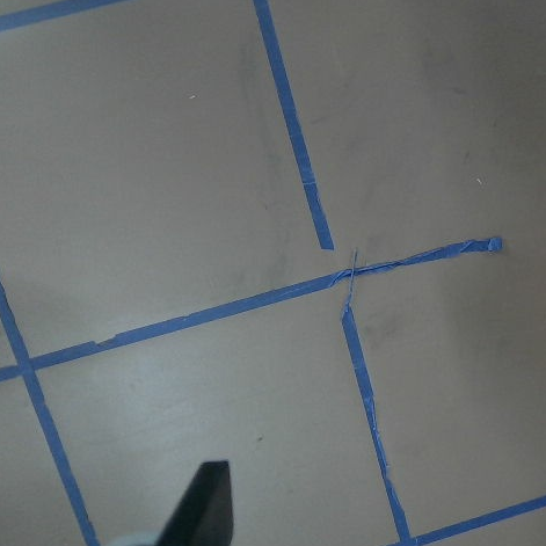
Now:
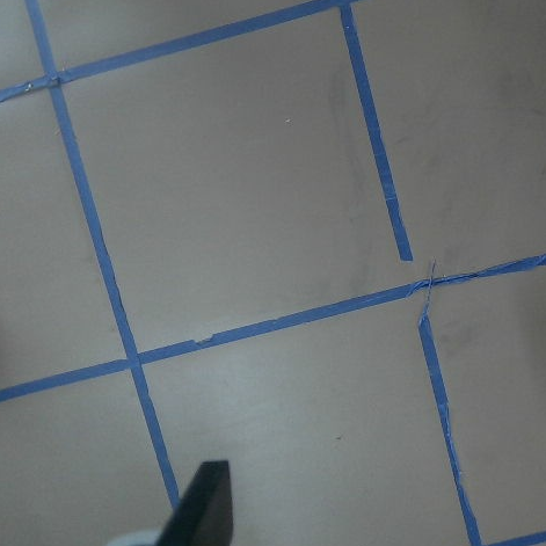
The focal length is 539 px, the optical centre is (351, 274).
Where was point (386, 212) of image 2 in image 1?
[304, 198]
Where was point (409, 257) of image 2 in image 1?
[330, 246]
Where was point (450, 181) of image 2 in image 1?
[371, 164]
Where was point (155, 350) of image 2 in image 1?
[50, 354]
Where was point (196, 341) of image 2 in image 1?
[97, 342]
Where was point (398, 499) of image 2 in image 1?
[324, 497]
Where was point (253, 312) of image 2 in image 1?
[160, 308]
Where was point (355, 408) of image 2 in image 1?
[276, 407]
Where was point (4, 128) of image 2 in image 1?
out of view
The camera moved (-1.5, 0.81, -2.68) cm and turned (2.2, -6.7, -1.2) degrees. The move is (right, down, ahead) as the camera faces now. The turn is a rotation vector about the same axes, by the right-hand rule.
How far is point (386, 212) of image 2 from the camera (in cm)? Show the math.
Match in image 1: (304, 198)
Lens distortion: small
Corrected for the turn = (304, 198) rotated by (-2.2, 6.7, 1.2) degrees = (369, 219)
Disparity in x = 369 - 386 = -17 px
Pixels from centre = 369 - 351 = 18 px
Depth = (focal length · move right - pixels from centre · move ahead) / disparity = (539 · (-1.5) - 18 · (-2.68)) / (-17) = (-808.5 - (-48.24)) / (-17) = -760.26 / (-17) = 44.7 cm
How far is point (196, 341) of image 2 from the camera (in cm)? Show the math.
Match in image 1: (97, 342)
Lens distortion: small
Corrected for the turn = (97, 342) rotated by (-2.2, 6.7, 1.2) degrees = (168, 355)
Disparity in x = 168 - 196 = -28 px
Pixels from centre = 168 - 351 = -183 px
Depth = (focal length · move right - pixels from centre · move ahead) / disparity = (539 · (-1.5) - (-183) · (-2.68)) / (-28) = (-808.5 - 490.44) / (-28) = -1298.94 / (-28) = 46.4 cm
